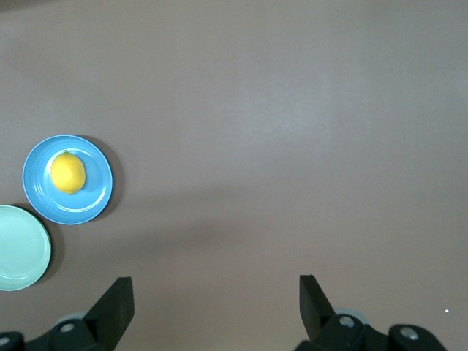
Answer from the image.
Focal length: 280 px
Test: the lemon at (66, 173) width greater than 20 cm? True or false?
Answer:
false
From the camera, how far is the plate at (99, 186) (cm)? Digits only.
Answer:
62.6
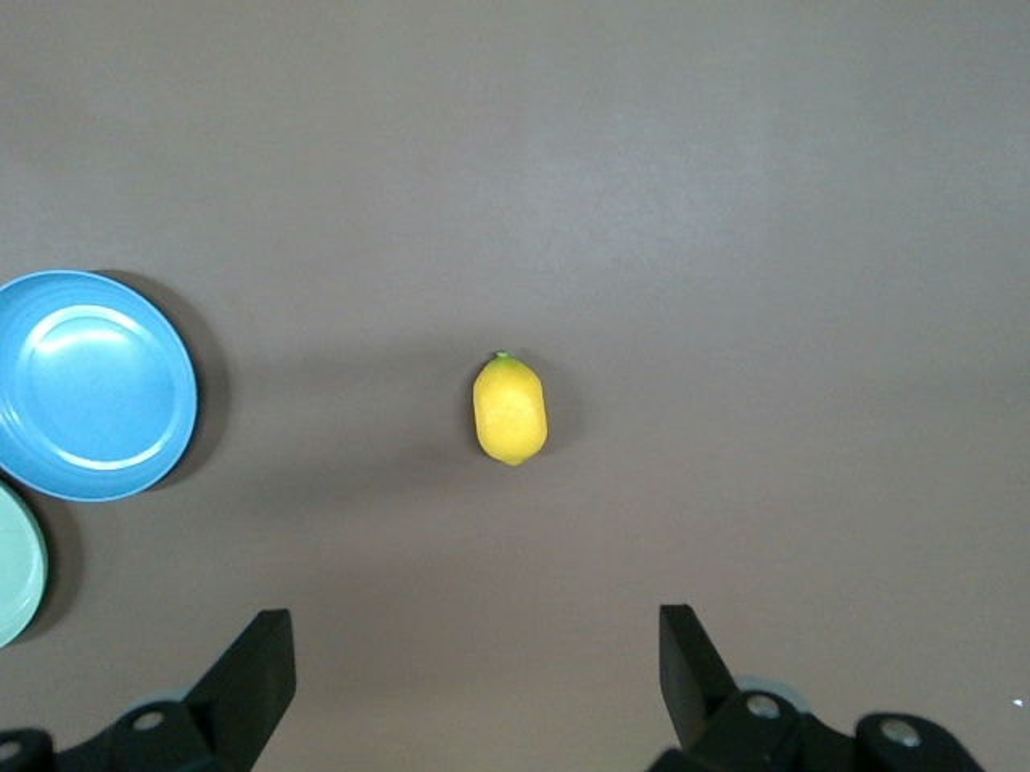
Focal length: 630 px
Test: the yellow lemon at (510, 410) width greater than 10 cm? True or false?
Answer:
false
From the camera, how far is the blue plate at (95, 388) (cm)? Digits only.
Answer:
53.1
